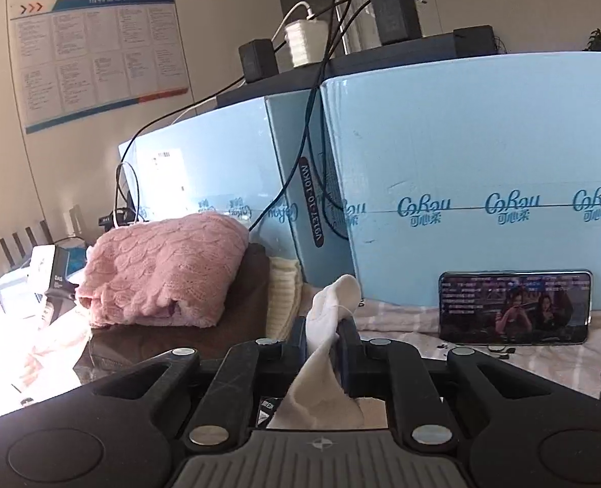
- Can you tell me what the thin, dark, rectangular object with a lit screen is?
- A phone
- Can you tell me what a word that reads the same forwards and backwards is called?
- A word that reads the same both ways is called a palindrome.
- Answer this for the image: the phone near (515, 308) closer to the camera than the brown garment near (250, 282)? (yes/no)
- Yes.
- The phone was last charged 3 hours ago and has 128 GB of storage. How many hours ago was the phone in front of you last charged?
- It was last charged 3 hours ago.
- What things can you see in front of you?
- I can see blue boxes, a folded pink textile, brown and cream fabric, a phone, black cables, a wall poster and a soft white item in my gripper.
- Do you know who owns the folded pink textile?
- No, I can't tell its owner.
